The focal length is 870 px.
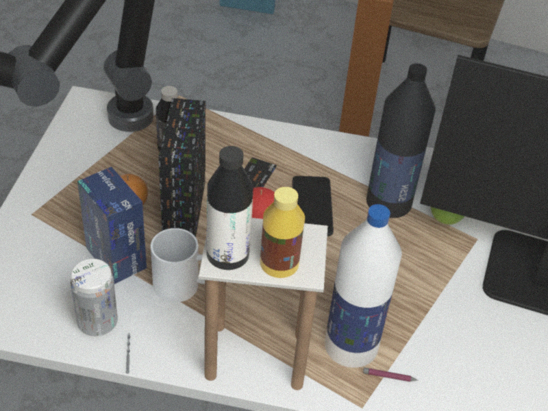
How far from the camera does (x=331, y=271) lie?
1.529 m

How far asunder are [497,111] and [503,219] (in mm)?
224

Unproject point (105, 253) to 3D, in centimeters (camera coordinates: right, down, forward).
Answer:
(-27.9, 7.9, 144.7)

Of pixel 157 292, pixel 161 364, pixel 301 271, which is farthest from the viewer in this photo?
pixel 157 292

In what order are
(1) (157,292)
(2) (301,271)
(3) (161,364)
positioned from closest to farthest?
(2) (301,271)
(3) (161,364)
(1) (157,292)

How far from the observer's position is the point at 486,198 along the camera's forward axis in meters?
1.467

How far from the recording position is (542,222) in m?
1.461

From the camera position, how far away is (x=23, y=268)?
149.2cm

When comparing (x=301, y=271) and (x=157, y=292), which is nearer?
(x=301, y=271)

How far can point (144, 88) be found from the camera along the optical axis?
5.575ft

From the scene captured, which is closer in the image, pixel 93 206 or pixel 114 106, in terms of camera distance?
pixel 93 206

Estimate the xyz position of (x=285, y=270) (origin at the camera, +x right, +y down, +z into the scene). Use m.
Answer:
(0.015, 0.088, 1.172)

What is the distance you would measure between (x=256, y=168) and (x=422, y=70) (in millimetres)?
413

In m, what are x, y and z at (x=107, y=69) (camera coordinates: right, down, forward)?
(-0.325, -0.265, 1.701)

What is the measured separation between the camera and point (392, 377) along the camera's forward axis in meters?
1.375

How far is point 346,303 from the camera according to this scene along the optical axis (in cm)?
129.1

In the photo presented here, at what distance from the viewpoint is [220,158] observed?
3.507 feet

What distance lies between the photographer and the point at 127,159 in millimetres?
1699

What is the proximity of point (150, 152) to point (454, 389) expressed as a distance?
74.2cm

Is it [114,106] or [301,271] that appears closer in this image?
[301,271]

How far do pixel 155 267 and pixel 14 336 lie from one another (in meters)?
0.248

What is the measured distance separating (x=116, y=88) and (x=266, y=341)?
1.933ft

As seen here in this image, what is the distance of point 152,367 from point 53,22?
0.583m
